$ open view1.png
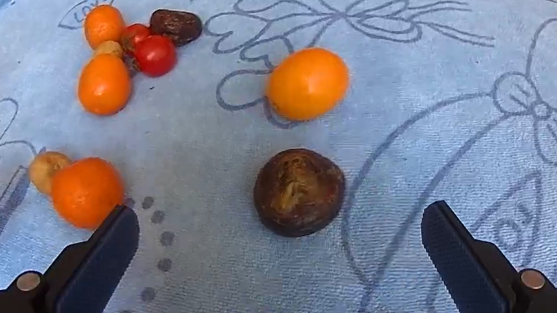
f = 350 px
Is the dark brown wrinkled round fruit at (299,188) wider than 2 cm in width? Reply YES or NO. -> YES
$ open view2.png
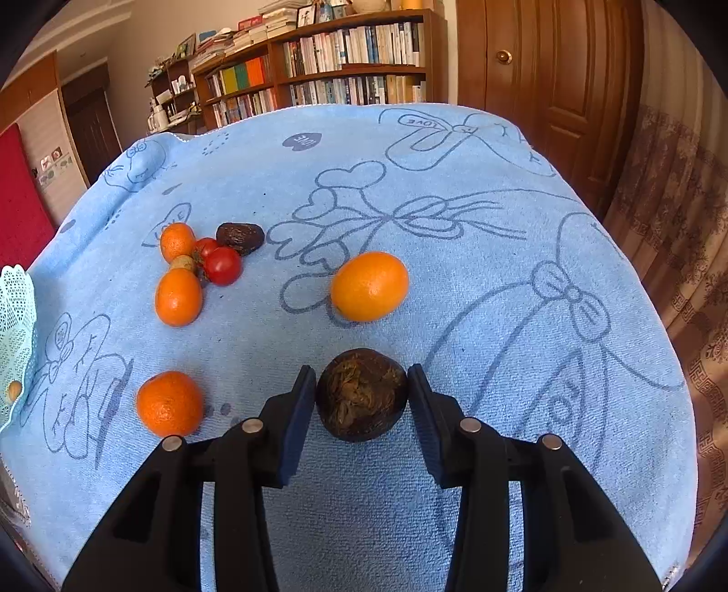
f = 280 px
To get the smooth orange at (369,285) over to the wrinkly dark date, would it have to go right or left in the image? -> left
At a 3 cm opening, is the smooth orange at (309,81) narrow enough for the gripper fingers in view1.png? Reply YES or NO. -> NO
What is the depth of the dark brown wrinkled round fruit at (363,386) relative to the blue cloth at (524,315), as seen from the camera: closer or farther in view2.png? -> closer
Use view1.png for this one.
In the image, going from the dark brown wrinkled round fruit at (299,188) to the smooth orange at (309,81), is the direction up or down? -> up
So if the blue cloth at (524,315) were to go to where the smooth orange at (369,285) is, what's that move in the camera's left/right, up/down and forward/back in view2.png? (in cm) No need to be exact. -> left by 10 cm, up by 2 cm, back by 1 cm
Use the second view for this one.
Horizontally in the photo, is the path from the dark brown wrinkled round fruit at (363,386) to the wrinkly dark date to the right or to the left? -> left
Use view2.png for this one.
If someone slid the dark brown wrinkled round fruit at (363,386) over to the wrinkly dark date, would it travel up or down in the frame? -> up
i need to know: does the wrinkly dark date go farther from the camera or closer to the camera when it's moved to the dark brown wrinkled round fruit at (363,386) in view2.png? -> closer
